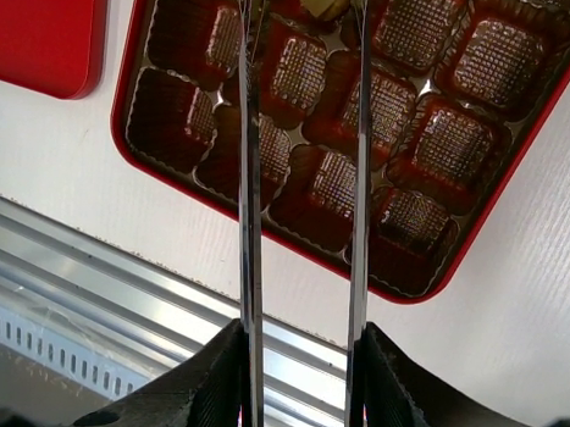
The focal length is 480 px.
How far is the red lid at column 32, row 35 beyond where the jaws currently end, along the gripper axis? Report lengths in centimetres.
22.5 cm
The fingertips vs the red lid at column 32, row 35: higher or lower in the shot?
lower
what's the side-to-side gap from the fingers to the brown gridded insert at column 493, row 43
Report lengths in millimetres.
right: 86 mm
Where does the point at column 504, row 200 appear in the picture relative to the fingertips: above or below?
above
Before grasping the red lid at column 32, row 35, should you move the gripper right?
no
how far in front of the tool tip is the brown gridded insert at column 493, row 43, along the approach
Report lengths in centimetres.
13.9 cm
